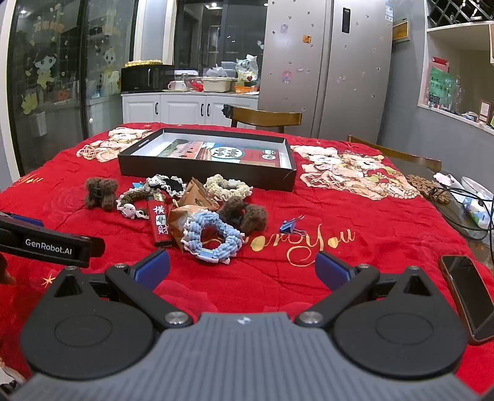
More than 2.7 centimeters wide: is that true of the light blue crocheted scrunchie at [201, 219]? Yes.
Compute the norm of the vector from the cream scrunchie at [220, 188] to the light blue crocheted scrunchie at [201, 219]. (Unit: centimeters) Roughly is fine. 10 centimeters.
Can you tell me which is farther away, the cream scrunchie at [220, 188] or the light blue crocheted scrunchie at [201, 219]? The cream scrunchie.
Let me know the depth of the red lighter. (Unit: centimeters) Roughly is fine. 28 centimeters.
